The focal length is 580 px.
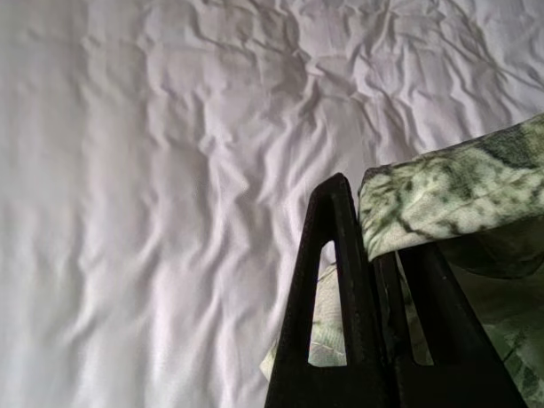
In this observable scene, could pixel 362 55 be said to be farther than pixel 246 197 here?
Yes

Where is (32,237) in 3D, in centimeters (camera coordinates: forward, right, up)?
(57.8, -23.9, -3.3)

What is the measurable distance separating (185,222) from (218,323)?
113 mm

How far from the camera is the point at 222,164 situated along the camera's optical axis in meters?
0.632

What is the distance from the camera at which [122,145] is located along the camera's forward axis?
62.8 centimetres

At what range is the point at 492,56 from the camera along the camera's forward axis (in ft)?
2.371

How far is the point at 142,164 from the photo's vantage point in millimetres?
621

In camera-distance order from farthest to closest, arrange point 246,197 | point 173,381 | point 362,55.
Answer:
point 362,55, point 246,197, point 173,381

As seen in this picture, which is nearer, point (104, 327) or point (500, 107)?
point (104, 327)

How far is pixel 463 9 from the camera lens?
0.750m

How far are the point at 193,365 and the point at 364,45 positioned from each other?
17.22 inches

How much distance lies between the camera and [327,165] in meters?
0.644

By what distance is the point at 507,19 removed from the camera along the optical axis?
2.455ft

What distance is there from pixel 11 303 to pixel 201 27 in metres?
0.380

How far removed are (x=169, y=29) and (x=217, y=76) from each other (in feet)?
0.282

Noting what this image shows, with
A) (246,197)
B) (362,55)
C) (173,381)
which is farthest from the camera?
(362,55)

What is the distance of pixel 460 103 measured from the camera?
0.692m

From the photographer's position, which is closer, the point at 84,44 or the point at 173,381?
the point at 173,381

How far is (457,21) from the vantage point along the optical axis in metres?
0.742

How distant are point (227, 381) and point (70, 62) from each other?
0.397 metres

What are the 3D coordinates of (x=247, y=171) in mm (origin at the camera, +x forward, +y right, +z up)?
(632, -27, 36)

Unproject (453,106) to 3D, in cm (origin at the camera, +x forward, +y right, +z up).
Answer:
(68.9, 22.3, 11.9)

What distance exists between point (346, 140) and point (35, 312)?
37.5 cm
